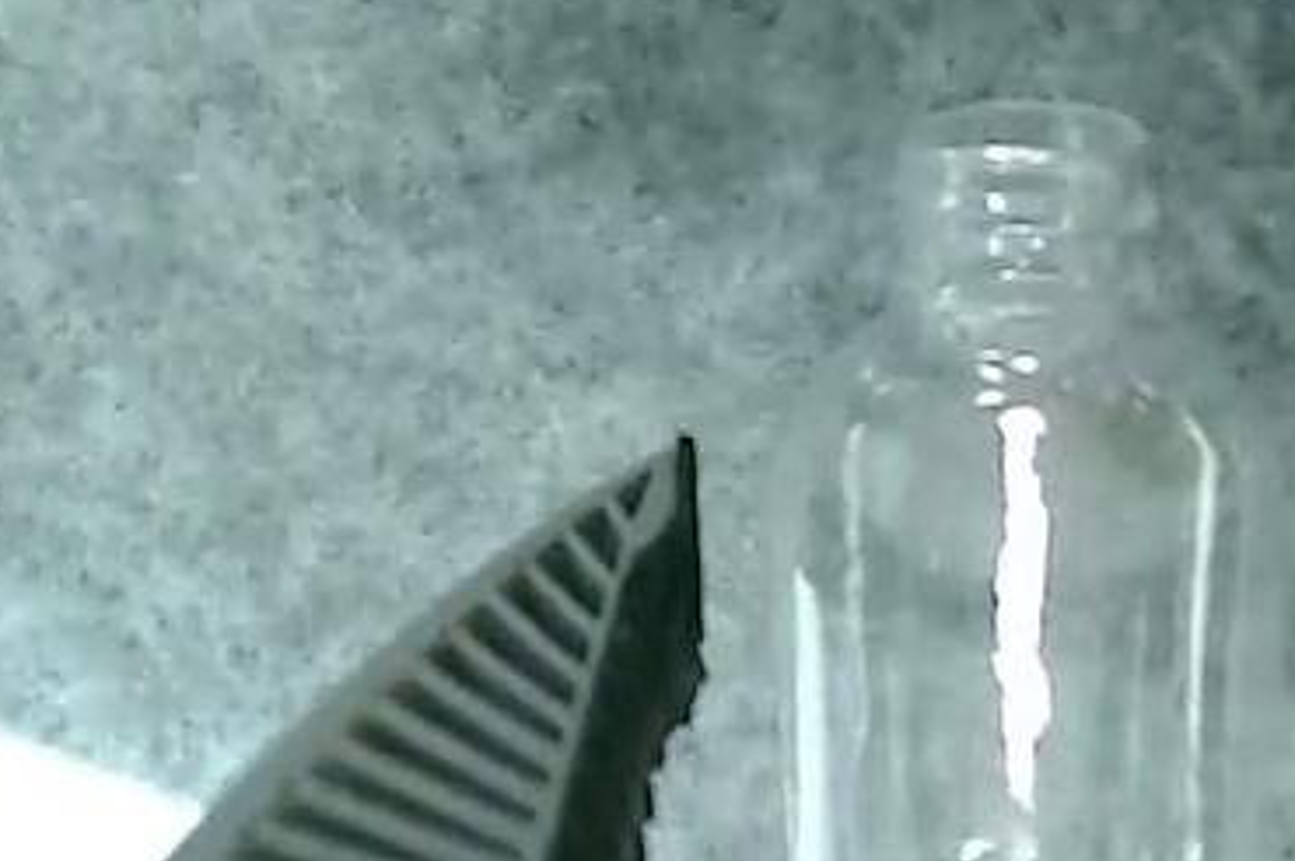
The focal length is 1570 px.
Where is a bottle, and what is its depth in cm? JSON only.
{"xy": [1006, 477], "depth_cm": 14.1}
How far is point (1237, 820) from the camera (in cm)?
15.7
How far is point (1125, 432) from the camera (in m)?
0.14
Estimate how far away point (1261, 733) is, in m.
0.15
